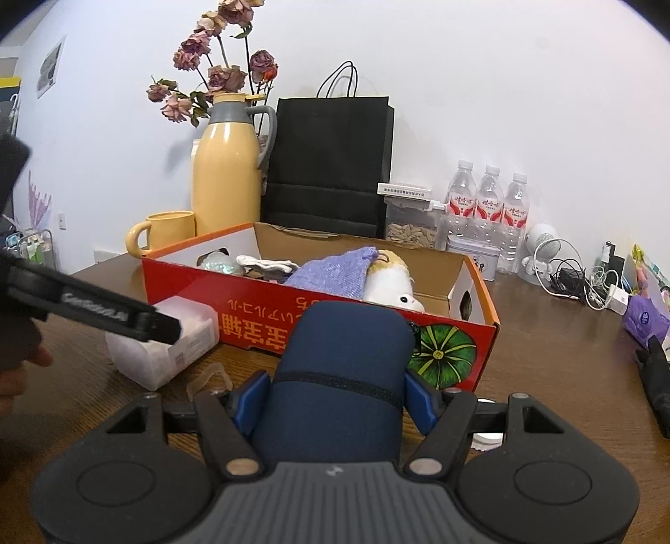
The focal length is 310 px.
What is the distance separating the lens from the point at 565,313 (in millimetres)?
433

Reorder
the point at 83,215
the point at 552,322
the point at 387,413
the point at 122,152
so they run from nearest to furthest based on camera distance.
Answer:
the point at 387,413 → the point at 552,322 → the point at 122,152 → the point at 83,215

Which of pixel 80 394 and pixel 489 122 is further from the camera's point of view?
pixel 489 122

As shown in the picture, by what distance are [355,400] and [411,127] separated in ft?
2.198

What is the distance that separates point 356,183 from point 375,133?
0.107 m

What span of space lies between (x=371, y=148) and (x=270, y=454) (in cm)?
57.3

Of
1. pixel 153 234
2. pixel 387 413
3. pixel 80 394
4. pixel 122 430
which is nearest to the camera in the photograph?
pixel 122 430

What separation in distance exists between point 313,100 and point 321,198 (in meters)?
0.220

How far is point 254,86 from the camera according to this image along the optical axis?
517 millimetres

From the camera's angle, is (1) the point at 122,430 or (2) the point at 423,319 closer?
(1) the point at 122,430

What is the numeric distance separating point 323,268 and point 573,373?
1.011 feet

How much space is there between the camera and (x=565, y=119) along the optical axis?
47.2 centimetres

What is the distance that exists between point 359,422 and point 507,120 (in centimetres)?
71.7

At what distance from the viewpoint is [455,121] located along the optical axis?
1.862 ft

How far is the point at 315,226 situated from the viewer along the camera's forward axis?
63.4 cm

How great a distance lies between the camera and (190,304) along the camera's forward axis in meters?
0.256

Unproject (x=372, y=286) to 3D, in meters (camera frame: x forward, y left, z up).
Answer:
(0.287, -0.035, 0.014)

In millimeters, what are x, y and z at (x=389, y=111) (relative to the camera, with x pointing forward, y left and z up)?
(520, -106, 374)

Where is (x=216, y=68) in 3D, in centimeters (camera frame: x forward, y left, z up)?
(46.9, 24.2, 47.9)

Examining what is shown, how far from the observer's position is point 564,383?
24.9 cm

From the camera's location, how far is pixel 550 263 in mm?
570

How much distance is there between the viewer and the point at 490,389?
0.792 ft

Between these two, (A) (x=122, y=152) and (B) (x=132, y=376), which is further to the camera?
(A) (x=122, y=152)
